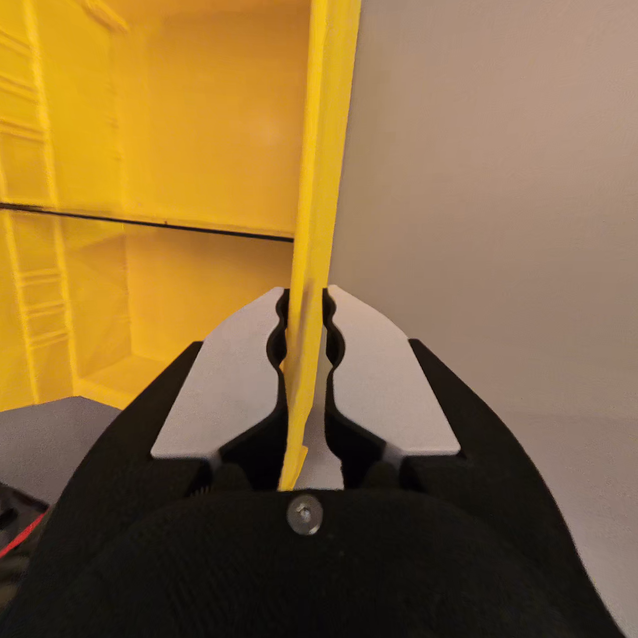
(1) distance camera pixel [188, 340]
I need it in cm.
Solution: 25.4 cm, roughly.
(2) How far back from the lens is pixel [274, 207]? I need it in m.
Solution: Roughly 0.204 m from the viewpoint.
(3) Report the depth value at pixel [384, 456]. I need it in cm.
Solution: Maybe 6.6 cm.
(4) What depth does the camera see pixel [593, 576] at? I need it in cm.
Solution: Estimated at 21.4 cm.
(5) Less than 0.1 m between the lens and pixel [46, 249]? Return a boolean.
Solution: false
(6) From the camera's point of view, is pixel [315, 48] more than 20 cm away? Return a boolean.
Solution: false
